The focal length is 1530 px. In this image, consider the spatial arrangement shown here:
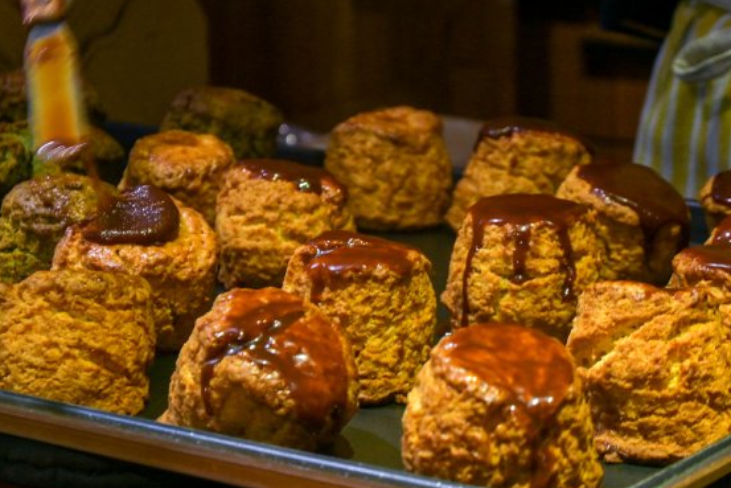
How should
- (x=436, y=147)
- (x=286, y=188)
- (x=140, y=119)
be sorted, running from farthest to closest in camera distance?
(x=140, y=119) > (x=436, y=147) > (x=286, y=188)

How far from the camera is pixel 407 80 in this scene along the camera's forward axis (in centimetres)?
626

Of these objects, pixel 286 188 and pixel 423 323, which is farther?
pixel 286 188

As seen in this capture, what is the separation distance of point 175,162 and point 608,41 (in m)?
2.92

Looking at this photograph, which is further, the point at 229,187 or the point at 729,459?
the point at 229,187

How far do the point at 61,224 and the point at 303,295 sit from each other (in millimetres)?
528

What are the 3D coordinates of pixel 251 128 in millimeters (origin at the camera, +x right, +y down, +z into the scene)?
(-244, -247, 3276)

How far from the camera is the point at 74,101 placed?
1906mm

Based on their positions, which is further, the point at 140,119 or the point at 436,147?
the point at 140,119

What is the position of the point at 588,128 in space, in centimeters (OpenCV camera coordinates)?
(82, -42, 565)

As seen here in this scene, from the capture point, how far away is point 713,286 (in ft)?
6.88

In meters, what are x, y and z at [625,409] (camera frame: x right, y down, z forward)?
(0.32, 0.20, 1.89)

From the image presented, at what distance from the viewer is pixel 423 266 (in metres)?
2.20

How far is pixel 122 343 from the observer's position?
2.05m

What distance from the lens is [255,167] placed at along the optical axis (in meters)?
2.69

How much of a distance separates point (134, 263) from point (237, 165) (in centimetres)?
45

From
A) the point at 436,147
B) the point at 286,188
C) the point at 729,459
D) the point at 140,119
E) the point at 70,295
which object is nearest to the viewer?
the point at 729,459

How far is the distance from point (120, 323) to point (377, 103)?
13.5 feet

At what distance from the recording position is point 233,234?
8.64ft

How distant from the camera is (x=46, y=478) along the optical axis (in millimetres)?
1802

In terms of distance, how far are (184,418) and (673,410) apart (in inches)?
23.8

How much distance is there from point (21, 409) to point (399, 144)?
1.47 meters

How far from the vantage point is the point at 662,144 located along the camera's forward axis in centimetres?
339
